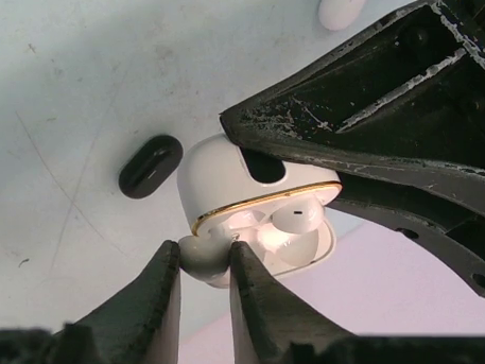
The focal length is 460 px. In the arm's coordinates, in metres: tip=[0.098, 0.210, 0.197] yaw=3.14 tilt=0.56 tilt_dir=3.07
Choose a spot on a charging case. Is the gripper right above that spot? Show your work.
Charging case: pixel (238, 185)
Where the gripper would land: (204, 246)
Gap right in the picture ≈ 0.016 m
Gap up in the picture ≈ 0.017 m
Picture right, in the arm's axes = (cos(yaw), sin(yaw)) = (cos(3.14), sin(3.14)) = (-1.000, 0.002)
Picture up, in the arm's axes = (-sin(yaw), cos(yaw)) = (-0.002, -1.000)
Move = gap right * picture right + gap up * picture up = 0.016 * (-1.000, 0.002) + 0.017 * (-0.002, -1.000) = (-0.016, -0.017) m
Target = tip + move = (0.098, 0.210) + (-0.016, -0.017) = (0.082, 0.193) m
Length of the move = sqrt((-0.016)^2 + (-0.017)^2) = 0.023 m
Lined up (within 0.02 m)? 0.023 >= 0.02, so no
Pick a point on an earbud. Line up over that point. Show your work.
Earbud: pixel (297, 218)
Where the gripper would land: (204, 246)
Gap right in the picture ≈ 0.030 m
Gap up in the picture ≈ 0.005 m
Picture right, in the arm's axes = (cos(yaw), sin(yaw)) = (cos(3.14), sin(3.14)) = (-1.000, 0.002)
Picture up, in the arm's axes = (-sin(yaw), cos(yaw)) = (-0.002, -1.000)
Move = gap right * picture right + gap up * picture up = 0.030 * (-1.000, 0.002) + 0.005 * (-0.002, -1.000) = (-0.030, -0.005) m
Target = tip + move = (0.098, 0.210) + (-0.030, -0.005) = (0.068, 0.205) m
Length of the move = sqrt((-0.030)^2 + (-0.005)^2) = 0.030 m
Lined up before the move (within 0.02 m)? 0.030 >= 0.02, so no
